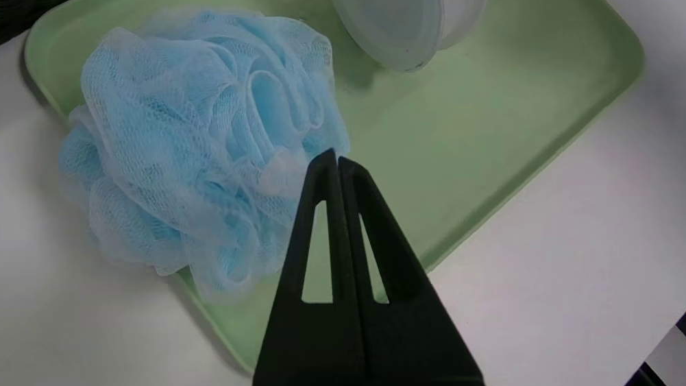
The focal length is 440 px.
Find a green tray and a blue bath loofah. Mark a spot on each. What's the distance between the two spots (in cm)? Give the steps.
Green tray: at (459, 125), depth ≈ 31.0 cm
Blue bath loofah: at (206, 120), depth ≈ 16.5 cm
Gap in the image plane ≈ 14.8 cm
Depth gap = 31.0 - 16.5 = 14.5 cm
Straight-line distance = sqrt(gap in the image plane^2 + depth gap^2) = sqrt(14.8^2 + 14.5^2) = 20.7 cm
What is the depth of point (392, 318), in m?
0.074
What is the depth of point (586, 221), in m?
0.310
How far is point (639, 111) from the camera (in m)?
0.341
